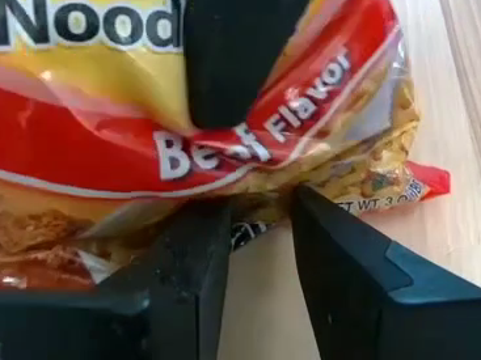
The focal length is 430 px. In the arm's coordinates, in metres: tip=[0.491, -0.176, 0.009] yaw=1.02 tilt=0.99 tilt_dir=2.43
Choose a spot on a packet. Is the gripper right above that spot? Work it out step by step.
Packet: at (98, 85)
Where the gripper would land: (258, 202)
Offset right in the image ≈ -0.040 m
Offset up in the image ≈ -0.001 m
Image right, in the arm's axes = (cos(yaw), sin(yaw)) = (cos(1.02), sin(1.02)) = (0.523, 0.852)
Image up, in the arm's axes = (-sin(yaw), cos(yaw)) = (-0.852, 0.523)
Move = offset right * image right + offset up * image up = -0.040 * (0.523, 0.852) + (-0.001) * (-0.852, 0.523) = (-0.020, -0.035) m
New position = tip + move = (0.491, -0.176) + (-0.020, -0.035) = (0.471, -0.211) m
Distance to move = sqrt((-0.020)^2 + (-0.035)^2) = 0.040 m
Lined up (within 0.02 m)? 0.040 >= 0.02, so no
